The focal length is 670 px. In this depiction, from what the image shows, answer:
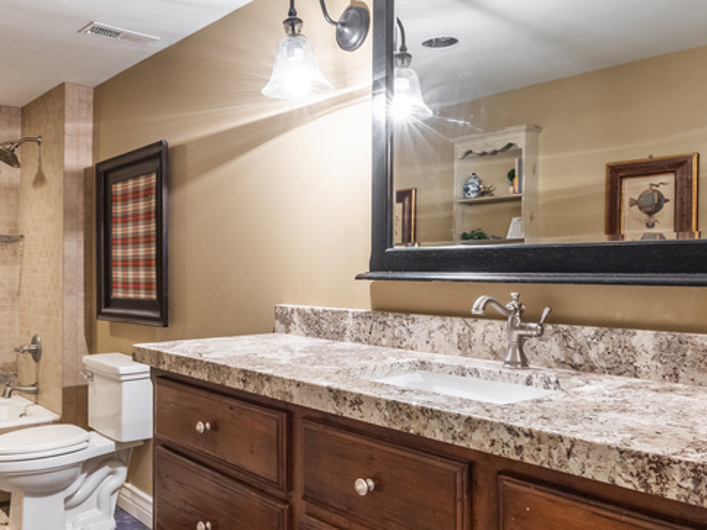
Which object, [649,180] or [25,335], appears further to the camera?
[25,335]

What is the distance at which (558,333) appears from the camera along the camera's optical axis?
160cm

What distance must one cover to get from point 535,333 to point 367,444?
1.78 feet

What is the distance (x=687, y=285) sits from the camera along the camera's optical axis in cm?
141

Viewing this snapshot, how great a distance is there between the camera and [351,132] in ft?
7.17

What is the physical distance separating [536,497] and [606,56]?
103 cm

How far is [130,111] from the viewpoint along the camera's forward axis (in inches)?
135

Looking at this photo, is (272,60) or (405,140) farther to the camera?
(272,60)

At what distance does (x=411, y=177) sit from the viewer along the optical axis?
196 cm

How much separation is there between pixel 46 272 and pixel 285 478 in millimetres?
2983

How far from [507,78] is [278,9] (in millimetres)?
1114

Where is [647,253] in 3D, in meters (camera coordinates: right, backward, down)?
(0.62, -1.48, -0.03)

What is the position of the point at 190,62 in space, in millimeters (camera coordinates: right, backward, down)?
(-749, -2977, -923)

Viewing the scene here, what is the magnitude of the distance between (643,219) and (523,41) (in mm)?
555

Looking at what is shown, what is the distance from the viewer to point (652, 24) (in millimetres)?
1504

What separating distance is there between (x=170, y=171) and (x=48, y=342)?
1.52 m

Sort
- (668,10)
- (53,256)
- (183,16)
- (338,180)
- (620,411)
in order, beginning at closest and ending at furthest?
(620,411) < (668,10) < (338,180) < (183,16) < (53,256)

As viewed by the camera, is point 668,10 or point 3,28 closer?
point 668,10

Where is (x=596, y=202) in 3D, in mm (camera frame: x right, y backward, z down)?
(547, -1570, -144)

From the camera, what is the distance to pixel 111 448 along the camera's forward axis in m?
3.14

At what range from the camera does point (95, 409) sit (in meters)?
3.17

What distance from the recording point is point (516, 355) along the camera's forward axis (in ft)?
5.29

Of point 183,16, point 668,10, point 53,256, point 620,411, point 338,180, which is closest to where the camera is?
point 620,411
